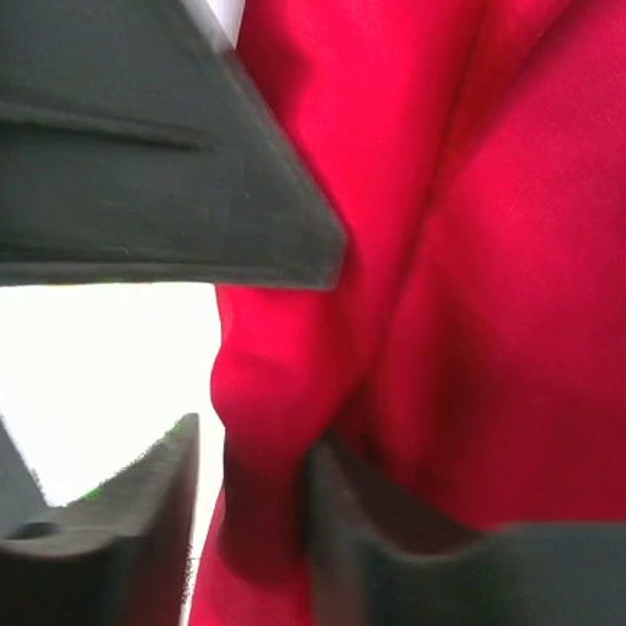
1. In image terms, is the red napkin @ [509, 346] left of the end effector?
No
